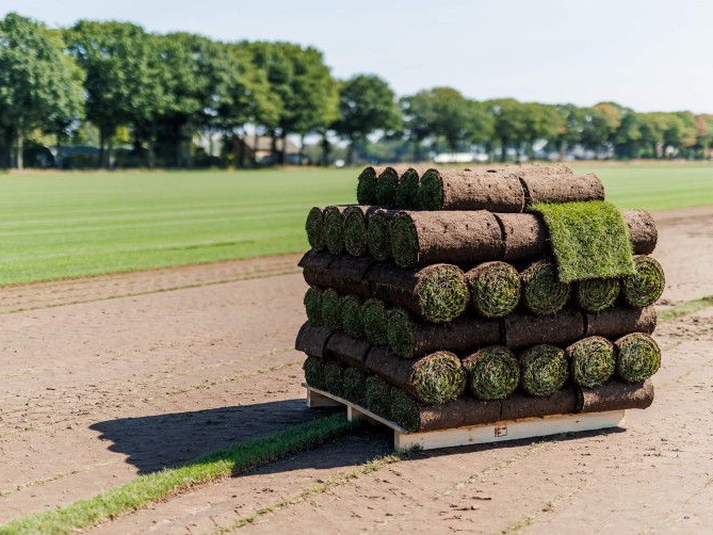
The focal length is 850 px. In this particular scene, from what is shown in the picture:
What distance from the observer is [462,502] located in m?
6.98

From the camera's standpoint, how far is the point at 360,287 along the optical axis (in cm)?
909

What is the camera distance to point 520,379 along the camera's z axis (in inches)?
338

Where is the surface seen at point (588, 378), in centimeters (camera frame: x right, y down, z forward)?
(244, 117, 884)

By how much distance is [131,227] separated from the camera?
97.9 feet

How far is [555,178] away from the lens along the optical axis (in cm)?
925

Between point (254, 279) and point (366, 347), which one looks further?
point (254, 279)

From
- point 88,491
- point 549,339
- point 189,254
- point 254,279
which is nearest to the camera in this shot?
point 88,491

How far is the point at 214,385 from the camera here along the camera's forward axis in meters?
10.9

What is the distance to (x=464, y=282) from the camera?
27.1 ft

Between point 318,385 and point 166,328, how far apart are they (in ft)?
16.9

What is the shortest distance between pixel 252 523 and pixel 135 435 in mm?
2789

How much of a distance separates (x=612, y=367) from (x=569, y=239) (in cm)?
147

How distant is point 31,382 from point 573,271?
694cm

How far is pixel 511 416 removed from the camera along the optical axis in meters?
8.54

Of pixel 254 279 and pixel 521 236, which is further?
pixel 254 279

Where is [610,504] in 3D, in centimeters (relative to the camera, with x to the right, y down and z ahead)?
(208, 194, 690)

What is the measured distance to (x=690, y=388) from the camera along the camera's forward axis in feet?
34.4

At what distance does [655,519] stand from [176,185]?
54.5 metres

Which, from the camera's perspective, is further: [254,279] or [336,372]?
[254,279]

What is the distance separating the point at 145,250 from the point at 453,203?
657 inches

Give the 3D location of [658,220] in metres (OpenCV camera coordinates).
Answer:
(12.86, -2.02, 35.87)

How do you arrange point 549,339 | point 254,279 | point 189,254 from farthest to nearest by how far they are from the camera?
1. point 189,254
2. point 254,279
3. point 549,339
